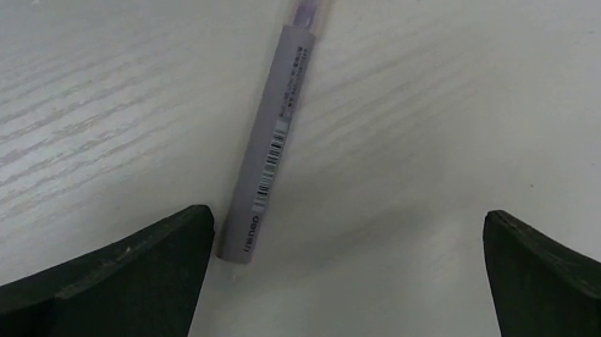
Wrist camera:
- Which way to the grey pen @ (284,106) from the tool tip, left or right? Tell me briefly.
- For the grey pen @ (284,106), it's left.
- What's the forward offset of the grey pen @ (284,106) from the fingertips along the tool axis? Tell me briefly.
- It's 0.025 m.
